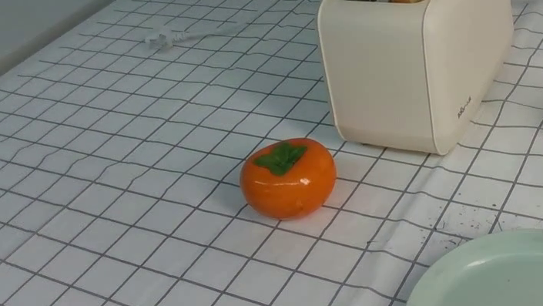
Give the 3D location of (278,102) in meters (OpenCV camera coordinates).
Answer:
(0.008, -0.060, 0.832)

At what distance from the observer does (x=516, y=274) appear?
52.7 cm

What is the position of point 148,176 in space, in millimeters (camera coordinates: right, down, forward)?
(-130, 25, 777)

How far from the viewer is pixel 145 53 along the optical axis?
1.039 metres

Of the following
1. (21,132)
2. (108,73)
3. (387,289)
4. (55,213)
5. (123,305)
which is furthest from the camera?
(108,73)

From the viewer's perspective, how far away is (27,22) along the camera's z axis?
124.8 centimetres

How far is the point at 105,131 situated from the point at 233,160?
202mm

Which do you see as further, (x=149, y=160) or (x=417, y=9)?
(x=149, y=160)

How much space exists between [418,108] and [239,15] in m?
0.514

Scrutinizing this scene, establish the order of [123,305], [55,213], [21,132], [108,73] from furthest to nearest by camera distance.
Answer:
1. [108,73]
2. [21,132]
3. [55,213]
4. [123,305]

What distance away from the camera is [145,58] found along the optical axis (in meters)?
1.028

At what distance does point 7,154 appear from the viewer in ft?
2.936

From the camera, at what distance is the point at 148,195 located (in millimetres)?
750

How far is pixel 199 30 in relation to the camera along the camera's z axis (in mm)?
1063

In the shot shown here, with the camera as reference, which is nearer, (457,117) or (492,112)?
(457,117)

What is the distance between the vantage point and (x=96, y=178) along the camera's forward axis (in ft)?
2.625

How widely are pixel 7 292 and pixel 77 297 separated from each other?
0.250 ft

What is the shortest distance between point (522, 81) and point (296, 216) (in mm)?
304

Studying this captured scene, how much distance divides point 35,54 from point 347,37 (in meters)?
0.713

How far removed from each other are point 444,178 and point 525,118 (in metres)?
0.119

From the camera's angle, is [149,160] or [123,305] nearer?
[123,305]

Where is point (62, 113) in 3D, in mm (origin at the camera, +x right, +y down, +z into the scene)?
(-266, -52, 949)

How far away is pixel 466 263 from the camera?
54.2 cm
